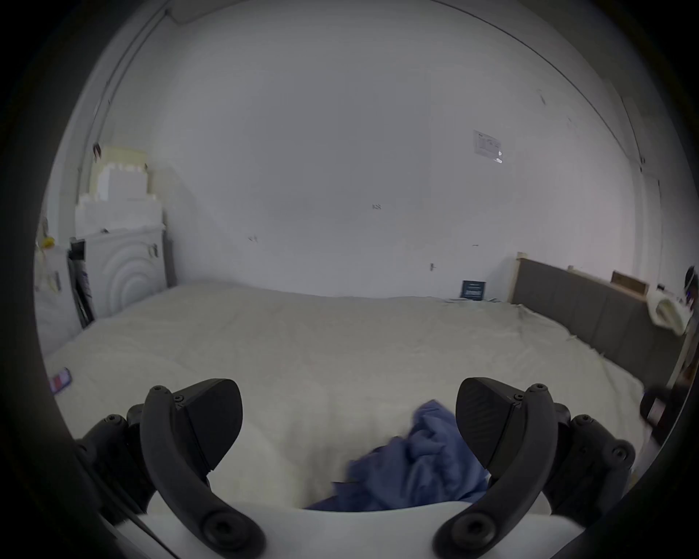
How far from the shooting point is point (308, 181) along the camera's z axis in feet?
3.130

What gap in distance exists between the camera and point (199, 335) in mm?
516

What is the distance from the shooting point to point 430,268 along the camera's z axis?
1081 mm

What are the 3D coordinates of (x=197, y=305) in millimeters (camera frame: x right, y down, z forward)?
(-636, 105, 703)

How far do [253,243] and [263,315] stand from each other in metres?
0.480

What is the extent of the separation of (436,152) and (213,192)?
4.143 feet

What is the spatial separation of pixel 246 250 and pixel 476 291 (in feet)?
4.486

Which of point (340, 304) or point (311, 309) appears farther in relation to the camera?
point (340, 304)

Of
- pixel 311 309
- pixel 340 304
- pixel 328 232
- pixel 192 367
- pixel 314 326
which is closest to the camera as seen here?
pixel 192 367

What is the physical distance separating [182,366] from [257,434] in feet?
0.920

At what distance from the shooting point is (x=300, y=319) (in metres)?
0.740

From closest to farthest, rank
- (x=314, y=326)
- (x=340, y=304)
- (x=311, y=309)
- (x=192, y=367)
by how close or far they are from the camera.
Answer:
1. (x=192, y=367)
2. (x=314, y=326)
3. (x=311, y=309)
4. (x=340, y=304)

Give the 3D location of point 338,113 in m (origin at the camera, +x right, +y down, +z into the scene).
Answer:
(-0.060, -0.881, 0.854)

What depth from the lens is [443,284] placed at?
1.105 metres

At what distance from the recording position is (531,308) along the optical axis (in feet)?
2.759

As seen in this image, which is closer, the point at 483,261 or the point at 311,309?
the point at 311,309

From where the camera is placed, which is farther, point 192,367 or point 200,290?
point 200,290

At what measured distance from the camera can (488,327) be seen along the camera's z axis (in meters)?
0.730

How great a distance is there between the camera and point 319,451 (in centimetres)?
26.2

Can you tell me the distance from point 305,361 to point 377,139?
3.447 ft

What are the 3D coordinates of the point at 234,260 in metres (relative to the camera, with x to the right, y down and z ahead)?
(-0.651, -0.110, 1.046)

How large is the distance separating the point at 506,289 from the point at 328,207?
1214 millimetres

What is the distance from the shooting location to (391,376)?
0.471m
